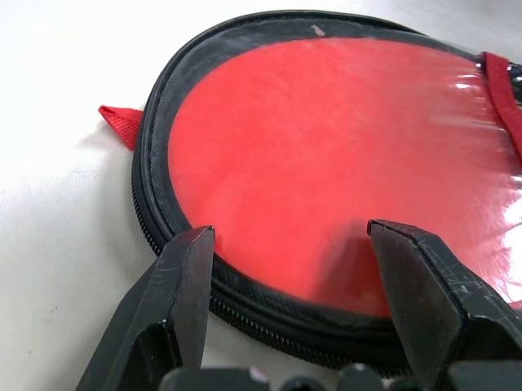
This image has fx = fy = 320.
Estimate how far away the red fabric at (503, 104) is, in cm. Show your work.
Physical span ≈ 1.1 cm
Endpoints: (495, 107), (516, 102)
Span in the image = √((516 − 495)² + (107 − 102)²) = 22 px
Distance = focal length × physical span / span in the image = 320 × 1.1 / 22 = 16.0 cm
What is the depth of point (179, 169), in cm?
12.3
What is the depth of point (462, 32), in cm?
22.9
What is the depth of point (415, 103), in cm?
15.9
